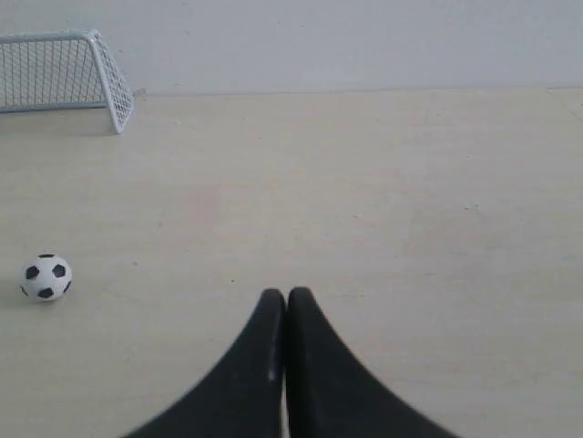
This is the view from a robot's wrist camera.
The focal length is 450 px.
In the actual world, the spot at x=205, y=343 is how far from the soccer ball @ x=46, y=276 (millimeters)?
Answer:
128 mm.
Camera distance of the soccer ball @ x=46, y=276 (millimeters)?
Answer:
330 mm.
Estimate the camera's range to the goal @ x=65, y=78. Answer in millimeters.
Answer:
623 mm.
What is the Euclidean distance between the spot at x=286, y=76 and the goal @ x=65, y=78 (millimeters)?
Answer:
305 mm.
Work out how far the spot at x=523, y=326 is from the camera's viewpoint. Answer in millimeters.
Answer:
320 mm.
Please report the distance between the lens and the spot at x=286, y=76. Answer in millimeters.
Answer:
646 mm.
camera to the spot at x=325, y=218 distance pls
Answer in millimeters.
Answer:
422 mm.
